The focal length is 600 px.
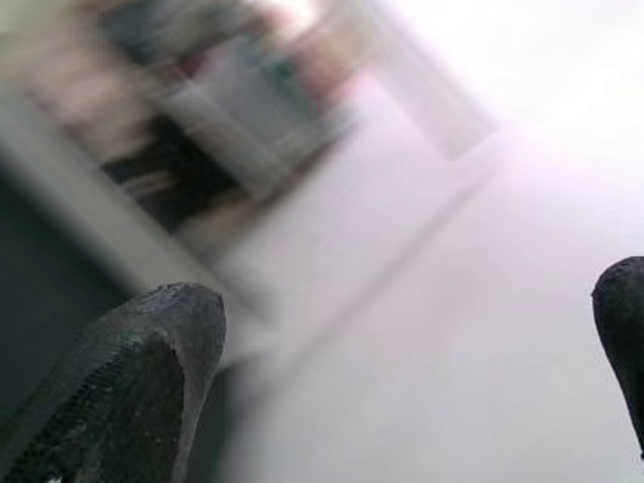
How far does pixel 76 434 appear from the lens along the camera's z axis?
6.3 centimetres

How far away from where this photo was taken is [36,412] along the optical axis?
65 mm

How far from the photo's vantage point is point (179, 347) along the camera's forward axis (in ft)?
0.276

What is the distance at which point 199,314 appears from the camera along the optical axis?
0.093 meters

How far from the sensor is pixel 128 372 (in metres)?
0.071

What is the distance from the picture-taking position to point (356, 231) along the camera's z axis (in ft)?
2.746

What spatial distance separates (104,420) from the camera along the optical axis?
6.6 centimetres

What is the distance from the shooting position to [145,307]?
0.283 feet

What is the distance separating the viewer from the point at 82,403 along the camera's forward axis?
66mm
